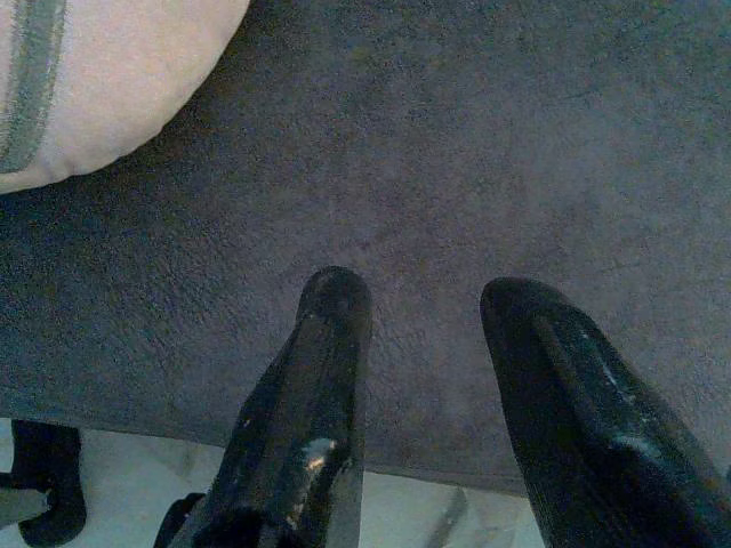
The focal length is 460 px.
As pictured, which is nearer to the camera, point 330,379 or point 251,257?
point 330,379

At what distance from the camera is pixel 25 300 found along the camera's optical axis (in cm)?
20.7

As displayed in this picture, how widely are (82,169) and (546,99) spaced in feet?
0.73

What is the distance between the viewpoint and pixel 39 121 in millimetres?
139

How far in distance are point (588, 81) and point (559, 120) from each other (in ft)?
0.09

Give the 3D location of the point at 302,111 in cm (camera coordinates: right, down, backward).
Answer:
(-3.1, -8.1, -23.7)

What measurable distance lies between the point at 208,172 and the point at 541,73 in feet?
0.60

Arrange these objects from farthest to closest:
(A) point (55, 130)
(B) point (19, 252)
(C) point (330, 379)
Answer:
1. (B) point (19, 252)
2. (A) point (55, 130)
3. (C) point (330, 379)

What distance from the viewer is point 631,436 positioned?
57mm

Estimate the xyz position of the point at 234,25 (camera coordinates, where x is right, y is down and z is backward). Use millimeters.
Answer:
(-54, -103, -195)

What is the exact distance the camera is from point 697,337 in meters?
0.26

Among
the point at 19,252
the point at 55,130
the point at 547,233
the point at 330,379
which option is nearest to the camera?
the point at 330,379

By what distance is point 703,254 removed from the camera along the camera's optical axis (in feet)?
0.87

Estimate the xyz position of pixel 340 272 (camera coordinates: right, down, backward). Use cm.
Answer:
(-0.5, 0.1, -9.7)

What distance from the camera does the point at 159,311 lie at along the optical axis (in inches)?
8.55

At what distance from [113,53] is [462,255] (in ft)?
0.59

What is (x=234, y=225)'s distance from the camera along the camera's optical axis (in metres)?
0.23

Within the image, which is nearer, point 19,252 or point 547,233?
point 19,252

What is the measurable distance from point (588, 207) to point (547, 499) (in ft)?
0.72

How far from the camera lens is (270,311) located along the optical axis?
0.743 feet

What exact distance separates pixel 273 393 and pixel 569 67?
0.26 m

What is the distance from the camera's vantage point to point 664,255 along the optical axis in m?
0.26

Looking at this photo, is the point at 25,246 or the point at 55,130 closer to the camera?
the point at 55,130
